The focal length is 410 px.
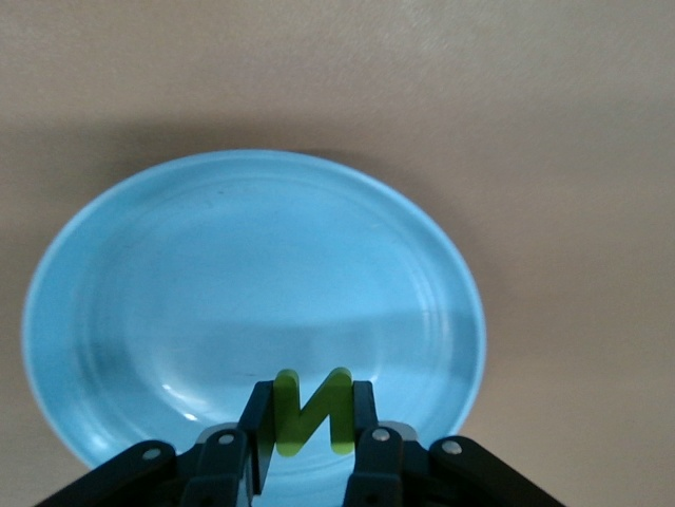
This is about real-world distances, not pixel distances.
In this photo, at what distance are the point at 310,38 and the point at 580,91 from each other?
11.3cm

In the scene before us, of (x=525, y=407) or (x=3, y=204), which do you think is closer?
(x=3, y=204)

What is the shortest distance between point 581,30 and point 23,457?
341mm

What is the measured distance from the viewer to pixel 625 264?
7.87 inches

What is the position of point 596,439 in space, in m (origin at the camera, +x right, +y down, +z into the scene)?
(0.155, 0.111, 0.244)

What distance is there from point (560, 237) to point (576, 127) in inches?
1.97

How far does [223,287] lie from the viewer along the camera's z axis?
0.186 m

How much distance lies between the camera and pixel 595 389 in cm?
22.9

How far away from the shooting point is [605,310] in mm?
209

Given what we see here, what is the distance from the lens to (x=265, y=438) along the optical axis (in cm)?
13.5

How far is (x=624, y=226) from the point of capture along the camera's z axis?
0.192 meters

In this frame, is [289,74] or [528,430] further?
[528,430]

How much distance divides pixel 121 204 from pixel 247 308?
0.070m

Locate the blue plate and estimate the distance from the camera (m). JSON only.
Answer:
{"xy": [212, 265], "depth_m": 0.182}

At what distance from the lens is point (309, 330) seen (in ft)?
0.649

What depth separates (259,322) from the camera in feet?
0.638

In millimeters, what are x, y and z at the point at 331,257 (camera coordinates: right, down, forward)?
(-4, 1, 184)

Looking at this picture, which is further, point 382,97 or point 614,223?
point 614,223
